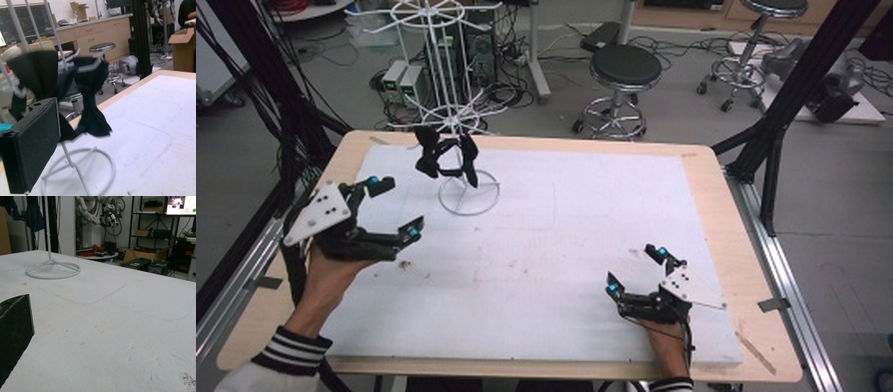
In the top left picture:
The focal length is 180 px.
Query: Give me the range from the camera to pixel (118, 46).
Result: Roughly 3.44 meters.
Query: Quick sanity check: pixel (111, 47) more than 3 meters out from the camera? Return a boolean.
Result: False
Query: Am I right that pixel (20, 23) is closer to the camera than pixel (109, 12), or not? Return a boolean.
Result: True
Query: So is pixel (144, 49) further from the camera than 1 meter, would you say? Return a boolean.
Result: True
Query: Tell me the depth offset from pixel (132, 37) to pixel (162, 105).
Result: My estimate is -2.97 meters.
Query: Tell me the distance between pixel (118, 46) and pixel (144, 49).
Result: approx 2.02 meters
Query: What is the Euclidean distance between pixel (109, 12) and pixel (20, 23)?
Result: Estimated: 2.29 meters.
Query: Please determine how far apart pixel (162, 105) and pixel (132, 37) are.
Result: They're about 3.25 meters apart.
